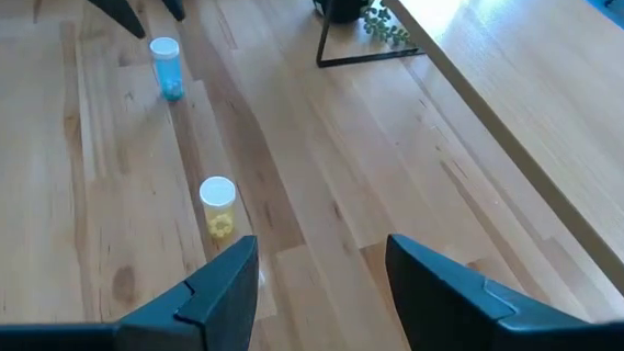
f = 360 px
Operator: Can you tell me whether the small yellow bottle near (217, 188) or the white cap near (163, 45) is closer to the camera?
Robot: small yellow bottle
